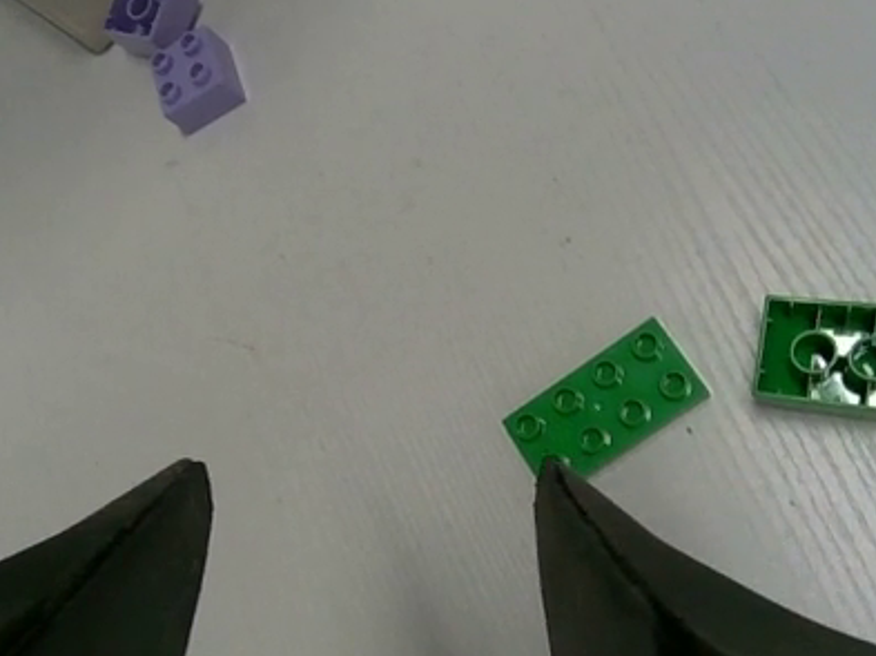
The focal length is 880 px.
Operator: Please work out how wide the green lego located at (x=638, y=384) is. Use mm. Answer in JSON.
Robot: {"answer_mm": 31}
Operator: Which sits closer to the camera, the light purple brick located at (x=197, y=76) or the green lego located at (x=638, y=384), in this frame? Answer in JSON.
Robot: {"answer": "green lego"}
Operator: Tell me how wide the light purple brick located at (x=197, y=76) is. Use mm. Answer in JSON.
Robot: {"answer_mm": 35}
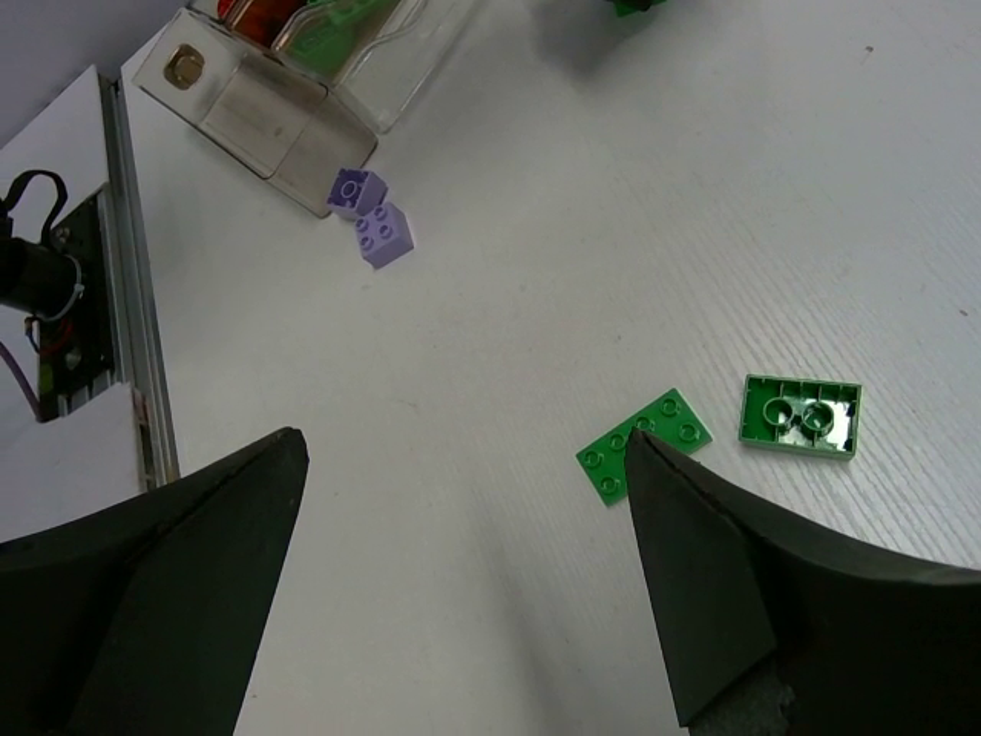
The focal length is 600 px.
Operator: Which sits closer to the camera, the light purple brick located at (x=383, y=229) or the green lego located at (x=794, y=414), in this frame? Answer in JSON.
Robot: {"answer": "green lego"}
